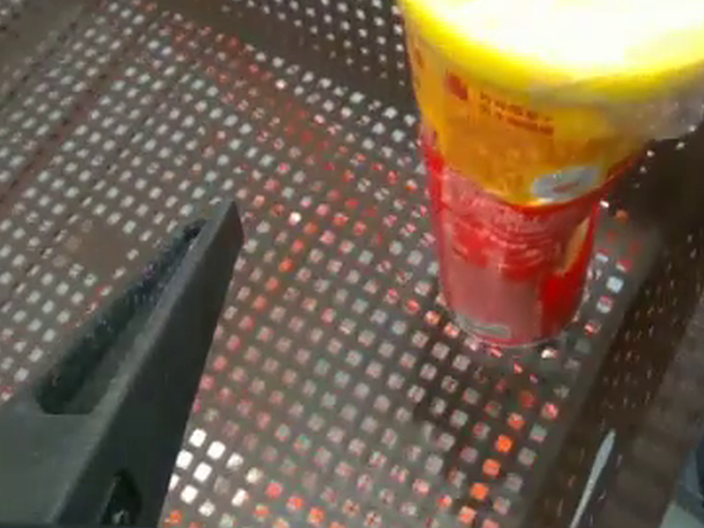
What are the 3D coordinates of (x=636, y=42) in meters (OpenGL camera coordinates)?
(0.043, 0.033, -0.090)

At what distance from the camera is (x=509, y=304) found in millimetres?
198

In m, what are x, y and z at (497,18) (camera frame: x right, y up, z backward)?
(0.022, 0.038, -0.095)

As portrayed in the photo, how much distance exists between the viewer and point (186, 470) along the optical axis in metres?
0.299

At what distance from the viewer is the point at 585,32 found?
0.092 meters

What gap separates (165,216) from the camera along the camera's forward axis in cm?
34.7

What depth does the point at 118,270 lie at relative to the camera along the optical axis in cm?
34.1

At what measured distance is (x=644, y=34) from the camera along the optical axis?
90 mm

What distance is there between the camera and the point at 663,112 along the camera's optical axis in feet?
0.332

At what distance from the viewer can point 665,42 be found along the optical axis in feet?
0.293

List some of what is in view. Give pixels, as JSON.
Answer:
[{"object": "can", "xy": [525, 198]}]
